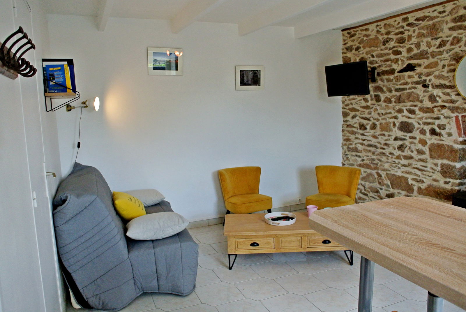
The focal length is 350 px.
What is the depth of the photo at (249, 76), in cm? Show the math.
Endpoints: (235, 77), (264, 77)
Real size ≈ 36.5 cm
Size in pixels = 264 − 235 = 29 px
Distance from the camera = focal length × real size / size in pixels = 350 × 36.5 / 29 = 440.5 cm
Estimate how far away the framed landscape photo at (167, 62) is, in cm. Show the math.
Endpoints: (147, 61), (182, 61)
Real size ≈ 39.8 cm
Size in pixels = 182 − 147 = 35 px
Distance from the camera = focal length × real size / size in pixels = 350 × 39.8 / 35 = 398.0 cm
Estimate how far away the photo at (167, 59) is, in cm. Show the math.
Endpoints: (147, 61), (182, 61)
Real size ≈ 39.8 cm
Size in pixels = 182 − 147 = 35 px
Distance from the camera = focal length × real size / size in pixels = 350 × 39.8 / 35 = 398.0 cm
